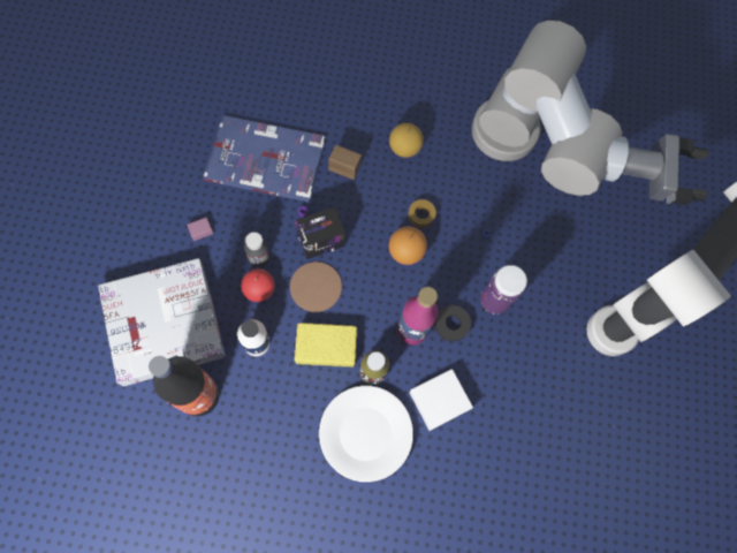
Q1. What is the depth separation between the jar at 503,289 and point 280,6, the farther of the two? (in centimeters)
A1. That's about 34 centimetres.

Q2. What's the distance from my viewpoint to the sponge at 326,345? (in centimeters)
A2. Somewhere near 125 centimetres.

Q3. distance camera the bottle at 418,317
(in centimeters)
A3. Estimated at 114 centimetres.

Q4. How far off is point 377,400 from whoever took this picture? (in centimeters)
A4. I'd estimate 125 centimetres.

